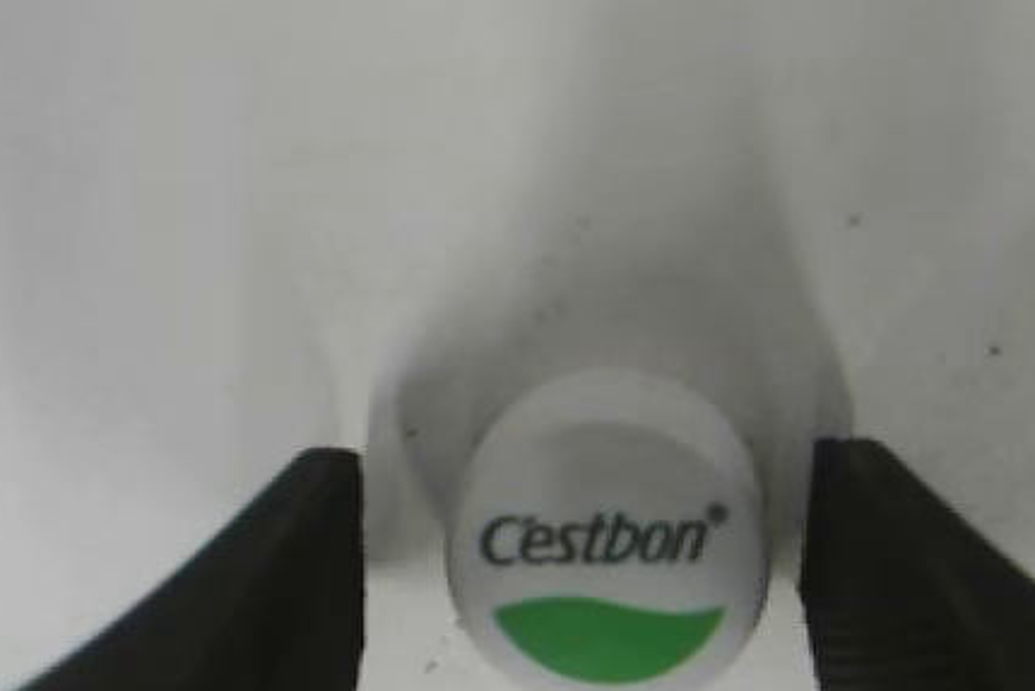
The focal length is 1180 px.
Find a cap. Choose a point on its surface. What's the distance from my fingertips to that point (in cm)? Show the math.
Where the fingertips would meet: at (594, 530), depth ≈ 12.1 cm
Cap: at (600, 569), depth ≈ 10.0 cm
Forward = object depth - fingertip depth = 10.0 - 12.1 = -2.1 cm
Right of the fingertips ≈ 0.1 cm
Down from the fingertips ≈ -0.1 cm
Straight-line distance = √(forward² + right² + down²) = √((-2.1)² + 0.1² + (-0.1)²) = 2.1 cm
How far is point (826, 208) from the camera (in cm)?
12.7
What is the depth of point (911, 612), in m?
0.091
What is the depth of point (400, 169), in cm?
13.0
